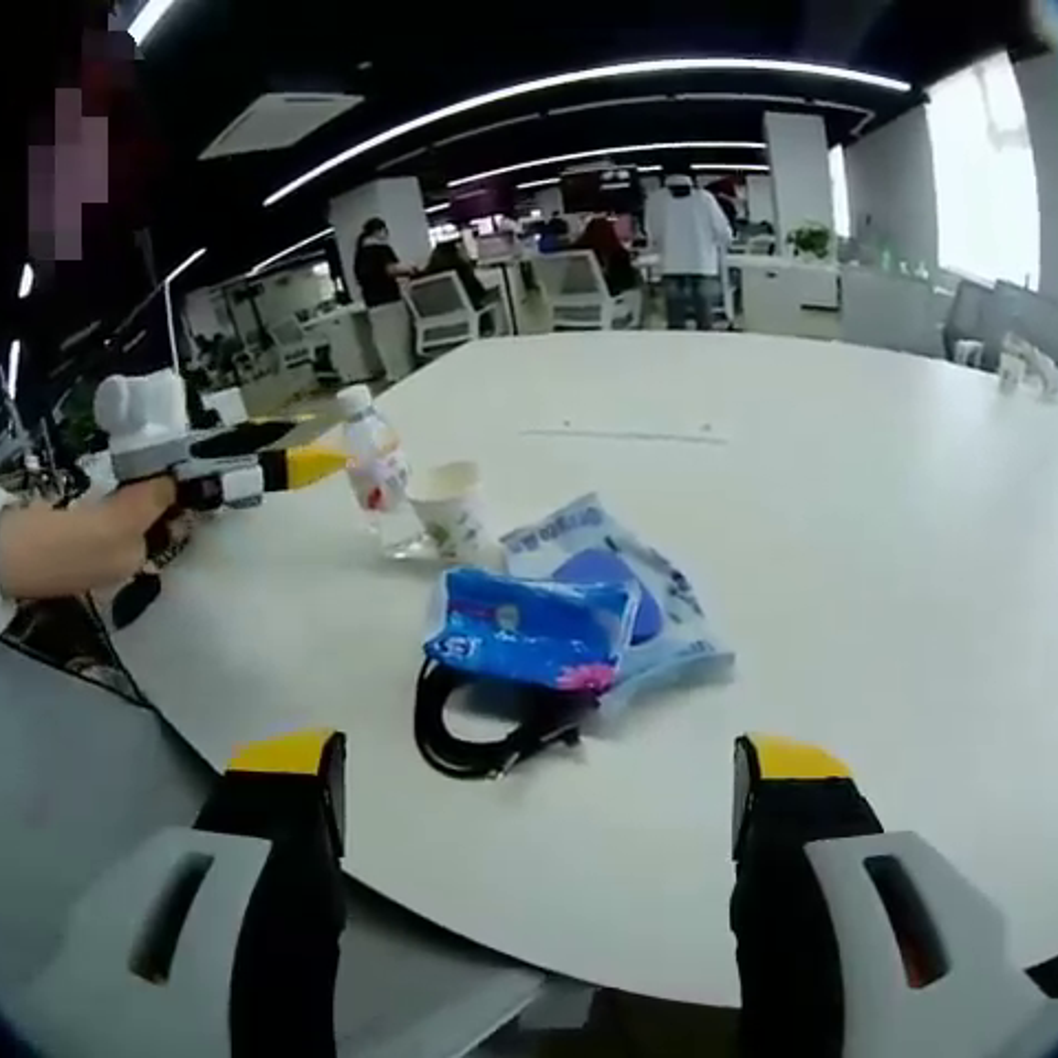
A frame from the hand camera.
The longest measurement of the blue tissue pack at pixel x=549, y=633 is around 13.4 cm.
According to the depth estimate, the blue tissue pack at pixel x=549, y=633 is 30.8 cm from the camera.
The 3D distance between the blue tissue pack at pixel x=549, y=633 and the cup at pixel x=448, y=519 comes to 14.9 cm.
